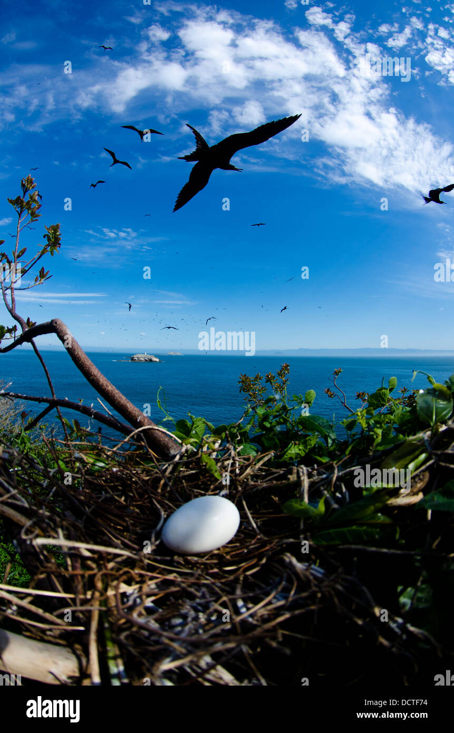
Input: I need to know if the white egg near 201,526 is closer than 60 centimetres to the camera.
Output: Yes.
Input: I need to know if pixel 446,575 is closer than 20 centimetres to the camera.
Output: No.
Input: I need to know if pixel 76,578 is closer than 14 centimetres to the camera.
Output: No.
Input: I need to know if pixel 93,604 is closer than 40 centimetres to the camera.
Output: Yes.
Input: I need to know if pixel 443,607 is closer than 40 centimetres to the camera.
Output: Yes.
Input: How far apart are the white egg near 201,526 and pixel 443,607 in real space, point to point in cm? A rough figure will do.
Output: 17
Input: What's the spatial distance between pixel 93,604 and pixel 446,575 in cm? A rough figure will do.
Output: 22
